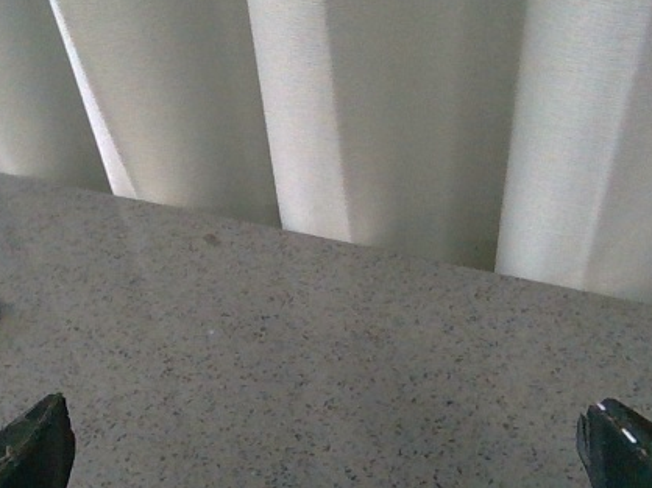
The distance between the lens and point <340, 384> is 303 mm.
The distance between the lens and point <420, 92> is 360 mm.
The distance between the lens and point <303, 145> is 354 mm.
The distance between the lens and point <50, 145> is 484 mm.
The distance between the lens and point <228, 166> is 438 mm.
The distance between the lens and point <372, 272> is 370 mm.
